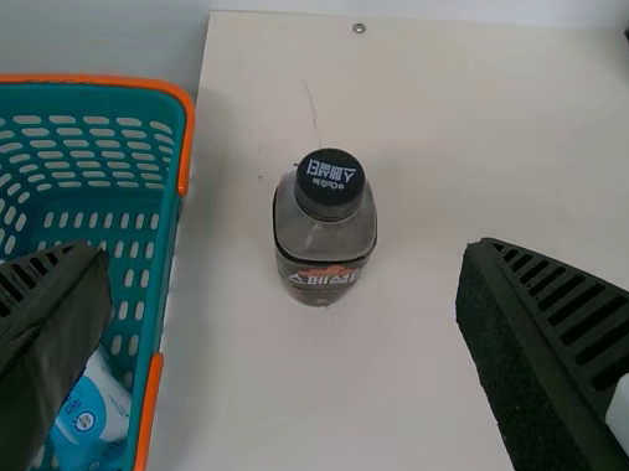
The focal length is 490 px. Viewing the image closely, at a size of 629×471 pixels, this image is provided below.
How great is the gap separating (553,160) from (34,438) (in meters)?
0.499

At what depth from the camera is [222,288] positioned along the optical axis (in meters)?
0.415

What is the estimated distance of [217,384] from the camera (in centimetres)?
38.6

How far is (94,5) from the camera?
534 millimetres

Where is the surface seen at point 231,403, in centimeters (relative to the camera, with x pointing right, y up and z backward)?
(-6.4, -13.0, -38.1)

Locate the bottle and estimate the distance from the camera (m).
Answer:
[326,232], 0.282 m

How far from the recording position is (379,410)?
1.255ft

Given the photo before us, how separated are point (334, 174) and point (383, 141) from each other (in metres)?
0.226

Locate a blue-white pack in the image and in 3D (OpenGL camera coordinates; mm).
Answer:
(92, 422), at (-200, -168, -442)

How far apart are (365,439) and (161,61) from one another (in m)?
0.504

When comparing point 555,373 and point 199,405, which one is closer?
point 555,373

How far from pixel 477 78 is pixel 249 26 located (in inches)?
10.11

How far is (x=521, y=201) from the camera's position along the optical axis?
458mm

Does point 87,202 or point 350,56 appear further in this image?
point 87,202

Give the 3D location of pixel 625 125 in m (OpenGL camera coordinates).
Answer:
(0.328, 0.115, -0.497)

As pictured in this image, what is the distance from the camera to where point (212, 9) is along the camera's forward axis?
1.759ft

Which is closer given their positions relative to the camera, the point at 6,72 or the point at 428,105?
the point at 428,105

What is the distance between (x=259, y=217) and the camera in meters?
0.442

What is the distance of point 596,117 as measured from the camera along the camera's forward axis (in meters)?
0.500
